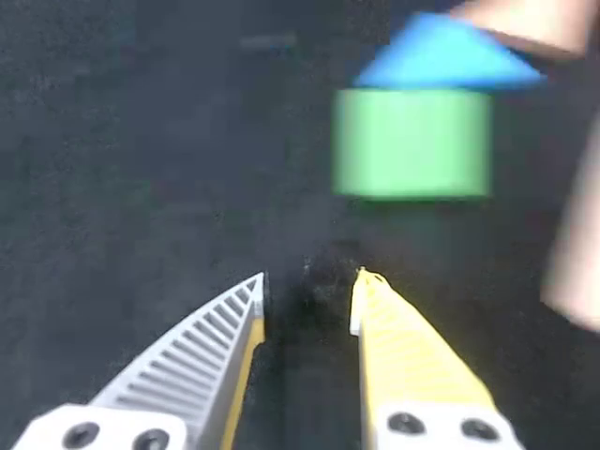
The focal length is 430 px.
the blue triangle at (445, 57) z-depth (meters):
0.15
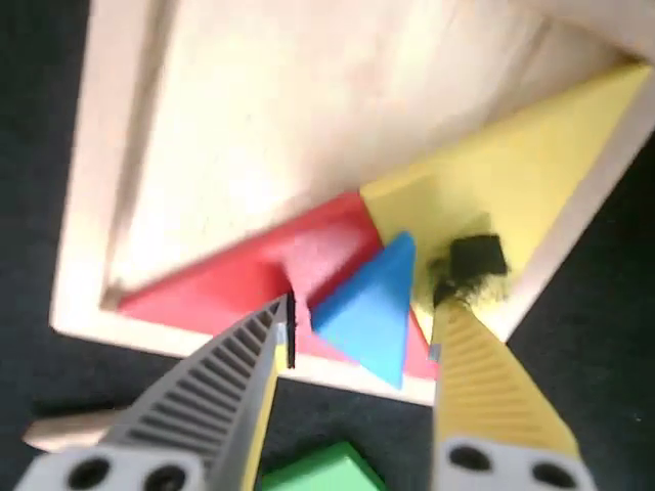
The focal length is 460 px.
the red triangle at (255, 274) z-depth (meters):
0.12
